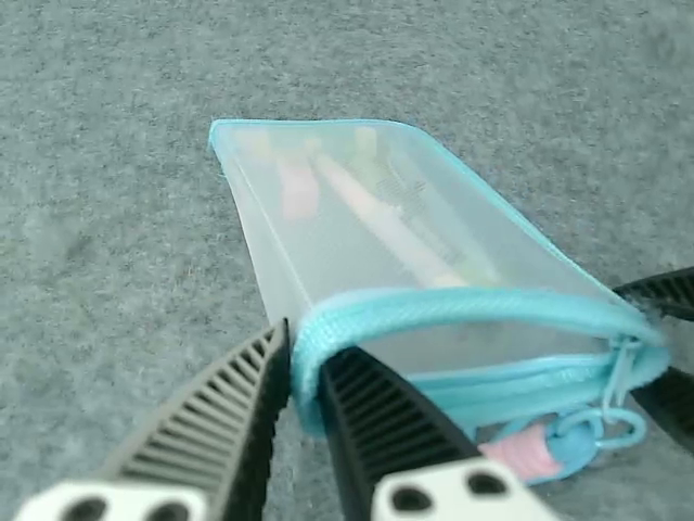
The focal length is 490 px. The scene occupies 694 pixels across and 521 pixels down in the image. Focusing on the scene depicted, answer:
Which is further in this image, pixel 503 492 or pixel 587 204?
pixel 587 204

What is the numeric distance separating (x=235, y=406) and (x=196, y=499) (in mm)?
23

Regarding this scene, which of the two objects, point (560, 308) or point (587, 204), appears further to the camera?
point (587, 204)

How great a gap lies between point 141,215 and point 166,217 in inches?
0.43

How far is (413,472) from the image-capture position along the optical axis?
0.08 m

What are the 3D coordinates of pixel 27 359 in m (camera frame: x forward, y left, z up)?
(0.197, 0.124, -0.041)

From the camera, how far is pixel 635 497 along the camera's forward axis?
0.20m

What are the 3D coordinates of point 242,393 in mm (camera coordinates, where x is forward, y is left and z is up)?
(97, 19, -27)

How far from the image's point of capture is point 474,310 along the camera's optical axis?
0.12 meters

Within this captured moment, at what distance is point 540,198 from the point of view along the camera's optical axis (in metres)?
0.25

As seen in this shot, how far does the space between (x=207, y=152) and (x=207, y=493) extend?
0.19 metres

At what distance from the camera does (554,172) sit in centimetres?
25.5

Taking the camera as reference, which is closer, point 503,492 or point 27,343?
point 503,492

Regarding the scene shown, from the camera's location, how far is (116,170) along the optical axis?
0.23 metres

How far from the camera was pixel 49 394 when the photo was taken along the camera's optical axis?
7.58 inches

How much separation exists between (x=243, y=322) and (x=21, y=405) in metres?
0.09

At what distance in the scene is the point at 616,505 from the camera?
20.3 centimetres
